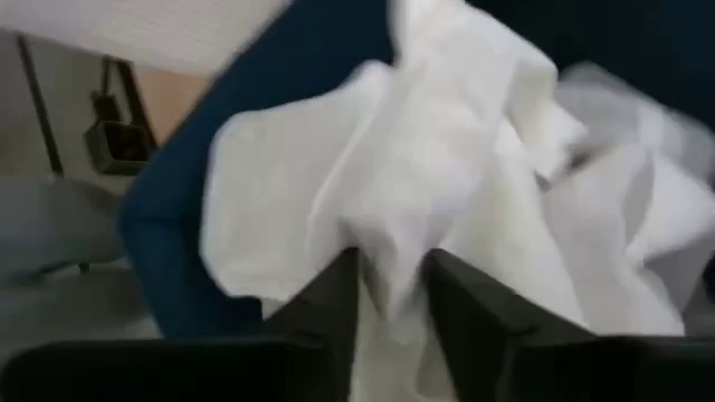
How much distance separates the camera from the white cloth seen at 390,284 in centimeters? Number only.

10.4

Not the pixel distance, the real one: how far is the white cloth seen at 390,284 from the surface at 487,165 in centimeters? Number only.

4.9

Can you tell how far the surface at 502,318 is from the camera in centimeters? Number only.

6.4

